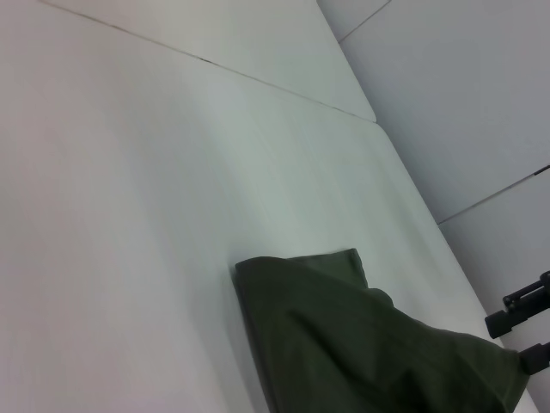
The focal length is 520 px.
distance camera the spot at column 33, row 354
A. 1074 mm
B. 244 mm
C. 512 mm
B

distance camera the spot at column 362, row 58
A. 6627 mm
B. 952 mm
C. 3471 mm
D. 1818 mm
B

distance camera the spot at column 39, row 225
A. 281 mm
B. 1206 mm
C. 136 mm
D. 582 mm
A

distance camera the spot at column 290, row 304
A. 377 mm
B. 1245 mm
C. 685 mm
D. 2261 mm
A

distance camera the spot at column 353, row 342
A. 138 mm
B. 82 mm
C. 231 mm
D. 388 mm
D

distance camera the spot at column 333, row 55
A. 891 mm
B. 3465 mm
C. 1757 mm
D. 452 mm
A

